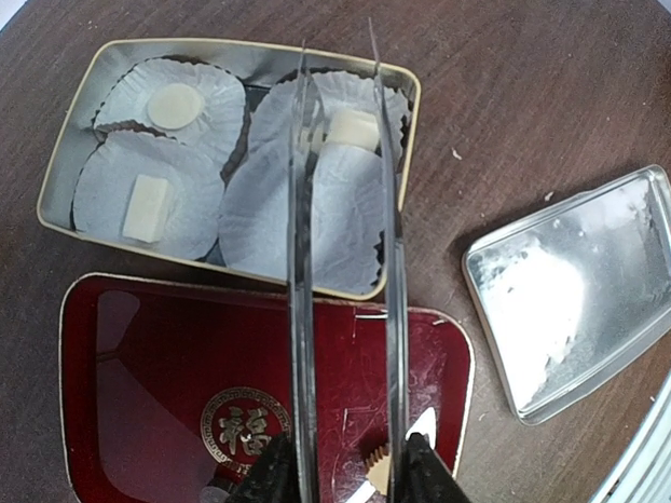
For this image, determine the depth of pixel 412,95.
I'd estimate 0.164 meters.
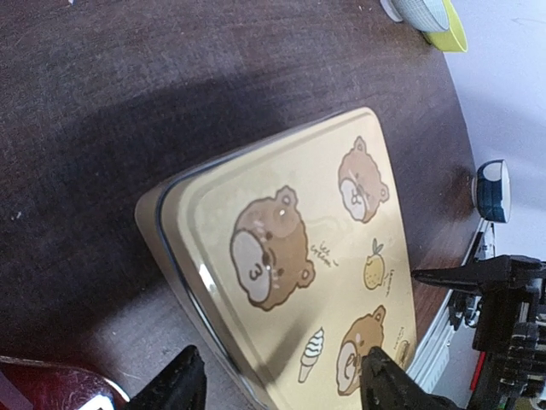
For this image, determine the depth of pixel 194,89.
I'd estimate 0.141 meters.
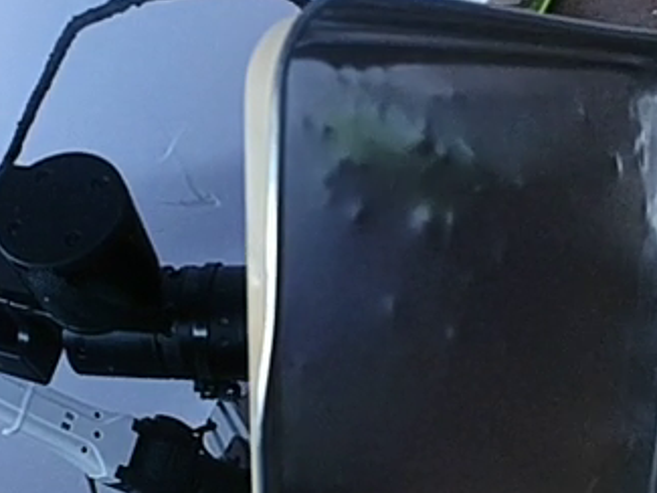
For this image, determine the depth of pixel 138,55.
I'd estimate 0.766 meters.
